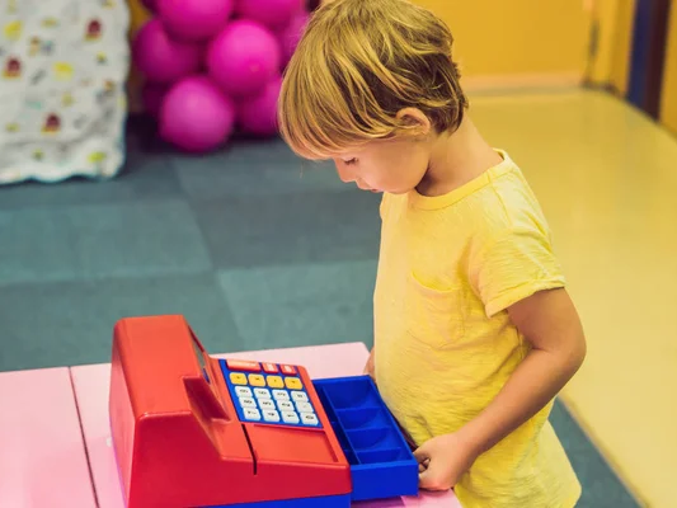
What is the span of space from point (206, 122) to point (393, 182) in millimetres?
2395

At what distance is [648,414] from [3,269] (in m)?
1.57

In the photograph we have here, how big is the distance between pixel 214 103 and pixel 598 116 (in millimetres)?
1394

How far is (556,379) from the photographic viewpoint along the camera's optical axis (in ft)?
3.48

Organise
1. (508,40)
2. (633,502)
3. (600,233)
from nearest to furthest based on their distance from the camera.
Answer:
(633,502)
(600,233)
(508,40)

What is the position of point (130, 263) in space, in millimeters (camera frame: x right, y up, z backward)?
(-529, -24, -2768)

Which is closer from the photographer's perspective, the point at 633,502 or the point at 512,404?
the point at 512,404

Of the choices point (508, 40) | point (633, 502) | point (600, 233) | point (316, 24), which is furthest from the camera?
point (508, 40)

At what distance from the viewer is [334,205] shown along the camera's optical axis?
10.4 ft

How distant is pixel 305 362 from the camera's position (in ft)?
4.27

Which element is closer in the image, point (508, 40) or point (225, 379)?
point (225, 379)

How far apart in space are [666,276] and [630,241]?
0.20m

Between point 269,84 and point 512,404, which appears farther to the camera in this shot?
point 269,84

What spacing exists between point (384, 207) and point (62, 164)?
2.23 m

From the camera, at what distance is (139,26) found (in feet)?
12.1

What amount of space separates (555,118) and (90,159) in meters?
1.62

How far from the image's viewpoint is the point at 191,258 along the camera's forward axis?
2.80 m

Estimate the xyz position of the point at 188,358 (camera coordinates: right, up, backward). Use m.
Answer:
(-0.14, -0.10, -1.02)

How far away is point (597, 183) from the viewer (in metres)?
3.29

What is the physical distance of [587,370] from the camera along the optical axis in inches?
91.2

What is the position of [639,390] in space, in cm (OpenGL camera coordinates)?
(62, -28, -225)

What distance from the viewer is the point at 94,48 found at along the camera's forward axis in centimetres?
318

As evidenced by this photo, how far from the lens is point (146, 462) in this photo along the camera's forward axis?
929 millimetres
